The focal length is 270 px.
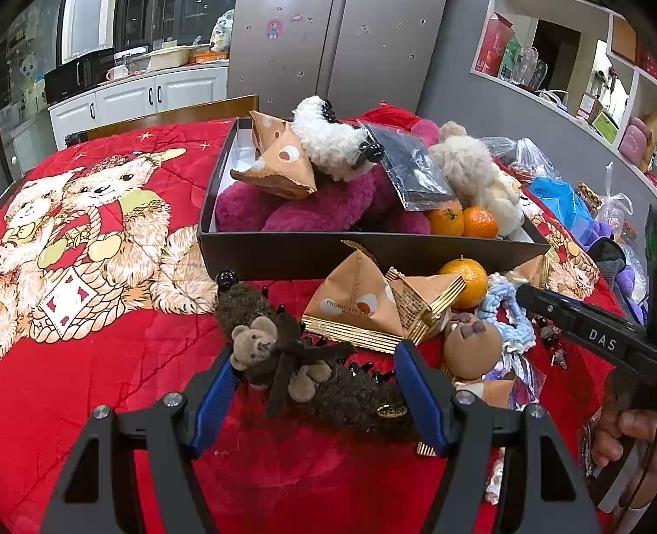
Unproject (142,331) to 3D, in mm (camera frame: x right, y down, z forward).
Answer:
(-105, 36, 120)

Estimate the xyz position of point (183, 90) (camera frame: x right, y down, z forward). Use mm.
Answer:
(-803, -1010, 1092)

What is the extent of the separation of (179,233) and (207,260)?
0.190 feet

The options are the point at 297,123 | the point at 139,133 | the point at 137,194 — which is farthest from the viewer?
the point at 139,133

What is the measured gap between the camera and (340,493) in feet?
0.28

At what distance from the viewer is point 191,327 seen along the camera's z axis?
130 millimetres

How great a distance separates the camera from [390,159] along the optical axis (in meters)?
0.17

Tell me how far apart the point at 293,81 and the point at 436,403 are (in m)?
1.21

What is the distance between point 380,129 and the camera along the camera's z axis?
0.18 m

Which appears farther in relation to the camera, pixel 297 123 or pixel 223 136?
pixel 223 136

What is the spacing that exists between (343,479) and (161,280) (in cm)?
15.4

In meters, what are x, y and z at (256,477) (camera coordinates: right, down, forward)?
(-0.031, 0.092, 0.086)

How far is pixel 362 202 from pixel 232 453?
152mm

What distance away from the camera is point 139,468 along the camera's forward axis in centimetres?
7.2

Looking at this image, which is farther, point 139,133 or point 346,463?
point 139,133

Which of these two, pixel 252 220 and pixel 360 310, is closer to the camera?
pixel 360 310

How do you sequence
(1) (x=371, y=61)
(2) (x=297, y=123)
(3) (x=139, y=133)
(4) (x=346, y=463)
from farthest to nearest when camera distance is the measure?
(1) (x=371, y=61), (3) (x=139, y=133), (2) (x=297, y=123), (4) (x=346, y=463)

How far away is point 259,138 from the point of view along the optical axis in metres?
0.25

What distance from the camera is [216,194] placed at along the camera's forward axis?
175 millimetres

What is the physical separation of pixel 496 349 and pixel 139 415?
0.527 ft

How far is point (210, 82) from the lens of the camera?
3.657 ft

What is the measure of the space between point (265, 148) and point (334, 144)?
15.3cm

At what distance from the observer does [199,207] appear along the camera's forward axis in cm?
20.0
